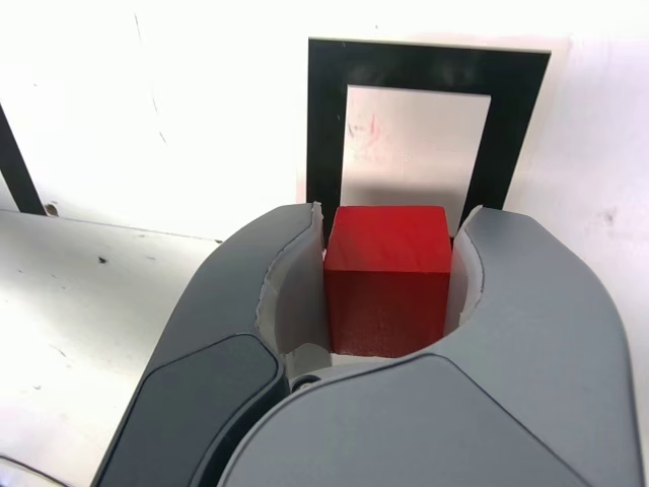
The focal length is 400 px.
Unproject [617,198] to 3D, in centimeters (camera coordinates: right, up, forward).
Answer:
(13.4, 2.1, 17.7)

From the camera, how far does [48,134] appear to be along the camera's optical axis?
0.217 metres

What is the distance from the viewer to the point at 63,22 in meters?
0.183

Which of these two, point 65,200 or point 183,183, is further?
point 65,200

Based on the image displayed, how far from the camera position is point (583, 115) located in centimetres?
16.2

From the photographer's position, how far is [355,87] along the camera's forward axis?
17.4 centimetres

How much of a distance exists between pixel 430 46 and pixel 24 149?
226 mm

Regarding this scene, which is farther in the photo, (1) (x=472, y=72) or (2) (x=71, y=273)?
(2) (x=71, y=273)

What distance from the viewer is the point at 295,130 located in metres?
0.189

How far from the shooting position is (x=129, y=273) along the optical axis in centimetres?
26.3

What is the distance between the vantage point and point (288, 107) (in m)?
0.184

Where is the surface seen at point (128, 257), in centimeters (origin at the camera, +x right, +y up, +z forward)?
(-12.5, -0.8, 25.6)

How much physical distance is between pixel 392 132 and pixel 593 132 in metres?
0.084

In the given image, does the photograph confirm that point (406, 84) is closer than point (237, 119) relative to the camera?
Yes

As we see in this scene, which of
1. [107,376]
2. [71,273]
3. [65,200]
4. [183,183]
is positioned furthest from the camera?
[107,376]

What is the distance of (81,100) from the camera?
0.663ft

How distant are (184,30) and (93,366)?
0.935ft

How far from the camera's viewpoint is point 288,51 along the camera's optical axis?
0.171 meters

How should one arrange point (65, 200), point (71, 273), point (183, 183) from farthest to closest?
1. point (71, 273)
2. point (65, 200)
3. point (183, 183)

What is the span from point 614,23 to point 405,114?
0.081 meters

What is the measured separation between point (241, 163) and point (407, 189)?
0.279 feet

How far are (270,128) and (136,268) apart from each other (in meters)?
0.139

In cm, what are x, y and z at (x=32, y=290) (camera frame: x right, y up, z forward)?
(-21.6, -3.5, 29.3)
